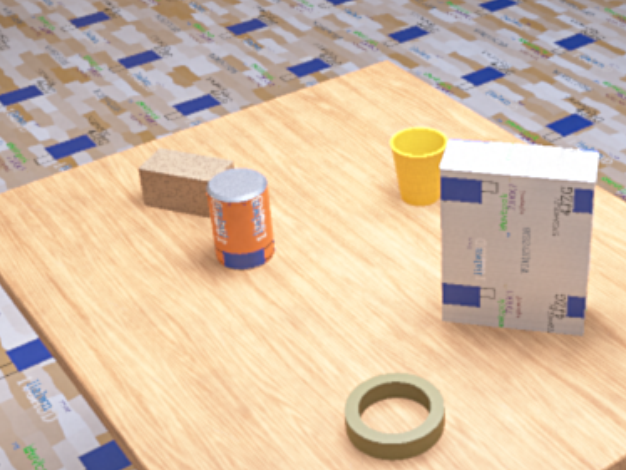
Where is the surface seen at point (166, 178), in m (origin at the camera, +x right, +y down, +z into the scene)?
(-0.192, -0.076, 1.524)

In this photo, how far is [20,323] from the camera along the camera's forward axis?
2617 millimetres

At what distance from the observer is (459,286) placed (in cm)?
128.3

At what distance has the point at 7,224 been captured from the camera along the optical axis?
1557 millimetres

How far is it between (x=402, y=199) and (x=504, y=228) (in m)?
0.329

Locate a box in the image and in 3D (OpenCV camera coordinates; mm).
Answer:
[516,235], at (222, 0, 1221)

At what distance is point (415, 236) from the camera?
1.464 m

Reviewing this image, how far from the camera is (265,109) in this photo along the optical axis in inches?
69.81

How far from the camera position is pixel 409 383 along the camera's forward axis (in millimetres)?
1205

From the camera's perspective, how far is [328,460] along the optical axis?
115.7cm

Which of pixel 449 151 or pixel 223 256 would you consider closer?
pixel 449 151

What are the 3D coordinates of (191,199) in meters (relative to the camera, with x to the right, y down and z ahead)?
(-0.159, -0.047, 1.528)

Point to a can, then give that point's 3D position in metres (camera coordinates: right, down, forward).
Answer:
(241,218), at (-0.085, -0.020, 1.383)

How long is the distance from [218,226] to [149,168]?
0.184m

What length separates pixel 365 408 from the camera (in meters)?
1.210

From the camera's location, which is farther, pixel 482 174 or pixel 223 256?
pixel 223 256

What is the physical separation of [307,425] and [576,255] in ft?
1.124

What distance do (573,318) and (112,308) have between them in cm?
54.7

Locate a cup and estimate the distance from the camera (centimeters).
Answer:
(419, 169), 147.7 centimeters
